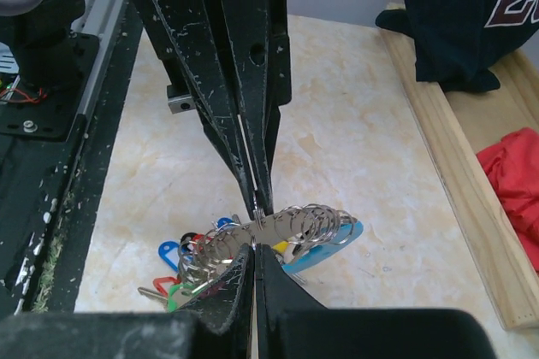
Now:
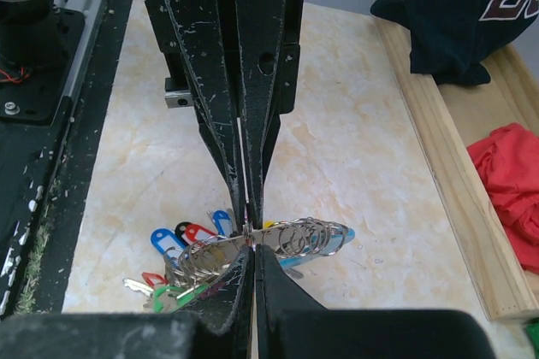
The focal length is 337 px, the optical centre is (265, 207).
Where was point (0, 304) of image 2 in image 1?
[14, 311]
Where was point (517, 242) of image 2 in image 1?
[531, 248]
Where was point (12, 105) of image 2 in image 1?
[30, 123]
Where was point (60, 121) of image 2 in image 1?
[74, 138]
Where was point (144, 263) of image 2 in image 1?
[151, 272]
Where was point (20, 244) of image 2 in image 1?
[35, 254]
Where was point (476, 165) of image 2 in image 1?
[486, 171]
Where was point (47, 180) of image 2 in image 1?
[61, 193]
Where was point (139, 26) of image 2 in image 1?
[150, 46]
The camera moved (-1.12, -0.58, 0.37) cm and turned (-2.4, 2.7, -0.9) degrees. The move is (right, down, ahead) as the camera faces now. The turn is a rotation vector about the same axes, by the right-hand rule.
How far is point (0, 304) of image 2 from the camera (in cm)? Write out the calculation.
Same point in image 1: (14, 311)
Lens distortion: small
With the camera's turn undone = (14, 311) rotated by (2.4, -2.7, 0.9) degrees = (-10, 295)
Disparity in x = -10 − 0 = -10 px
Pixels from centre = -10 − 265 = -275 px
Depth = (focal length × move right − pixels from centre × move ahead) / disparity = (337 × (-1.12) − (-275) × 0.37) / (-10) = (-377.44 − (-101.75)) / (-10) = -275.69 / (-10) = 27.6 cm
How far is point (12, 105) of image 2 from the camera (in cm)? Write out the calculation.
Same point in image 1: (30, 123)
Lens distortion: small
With the camera's turn undone = (30, 123) rotated by (2.4, -2.7, 0.9) degrees = (4, 101)
Disparity in x = 4 − 12 = -8 px, too small to triangulate
Depth ≈ 34.5 cm
